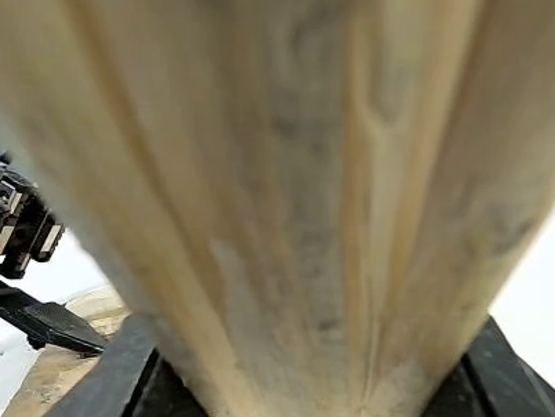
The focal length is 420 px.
Is it the case that the point at (49,238) lies farther from the camera than the point at (247,98)? Answer yes or no.
Yes.

i need the depth for the point at (459,395)
Answer in inches. Roughly is fine. Leave out the unit.
2

Along the viewing direction, how far away is the point at (39,385)? Answer in inches. Roughly is fine. Leave out the unit.
10

